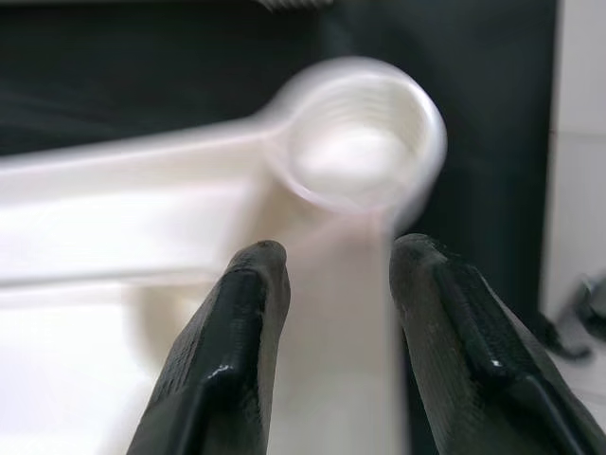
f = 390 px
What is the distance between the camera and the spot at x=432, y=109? Its depth is about 16.1 cm.
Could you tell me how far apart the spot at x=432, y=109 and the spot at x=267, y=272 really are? Around 11.9 cm, point to point.
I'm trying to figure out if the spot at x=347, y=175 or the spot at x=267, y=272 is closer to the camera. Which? The spot at x=267, y=272 is nearer the lens.
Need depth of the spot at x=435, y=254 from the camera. 8.0 cm, roughly.
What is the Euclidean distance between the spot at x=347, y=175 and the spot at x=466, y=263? My estimate is 10.3 cm.
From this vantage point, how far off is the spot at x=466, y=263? Roughly 7.6 cm from the viewpoint.
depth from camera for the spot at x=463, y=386 6.1 cm.
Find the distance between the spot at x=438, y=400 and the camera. About 7.0 cm.
